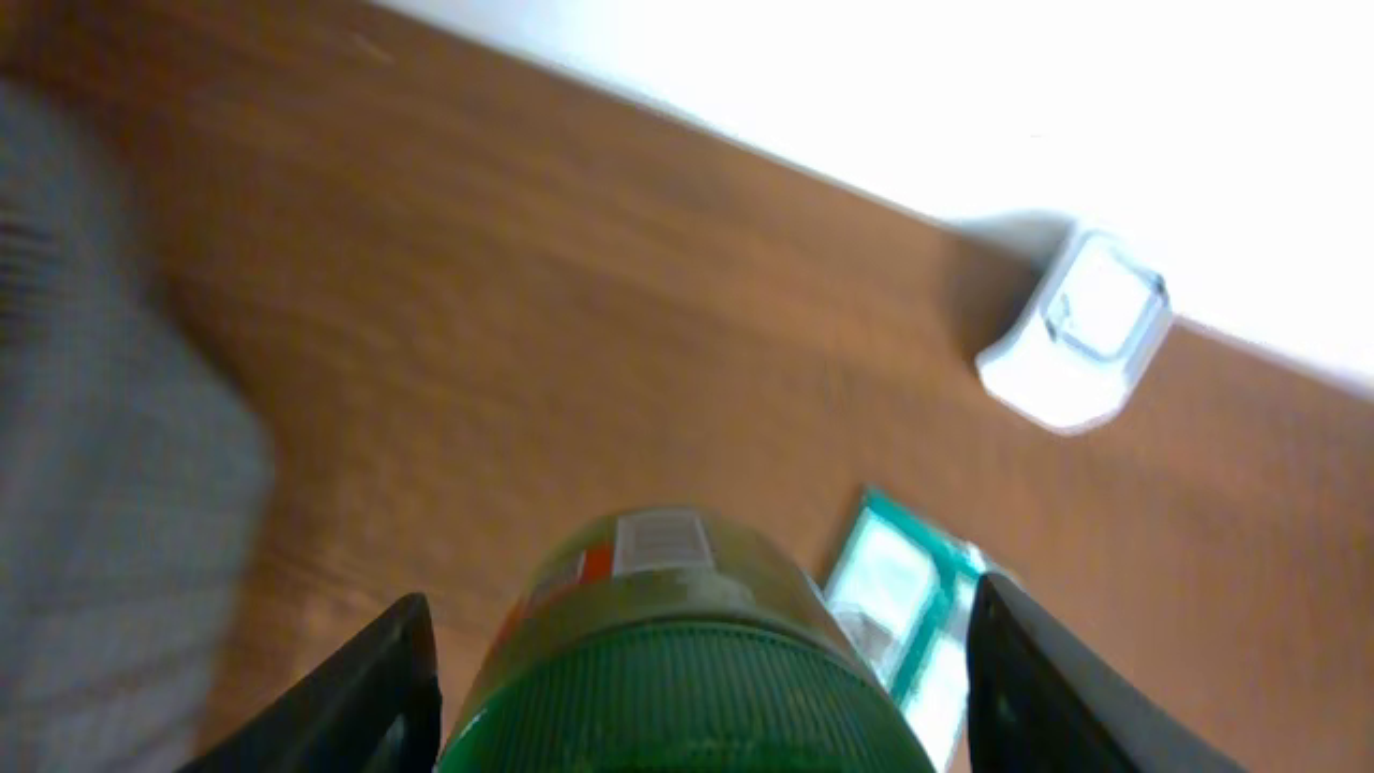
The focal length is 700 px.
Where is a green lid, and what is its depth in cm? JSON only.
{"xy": [670, 694], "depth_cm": 6.5}
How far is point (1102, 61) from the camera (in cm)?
41.5
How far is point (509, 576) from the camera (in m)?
0.46
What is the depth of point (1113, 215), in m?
0.54
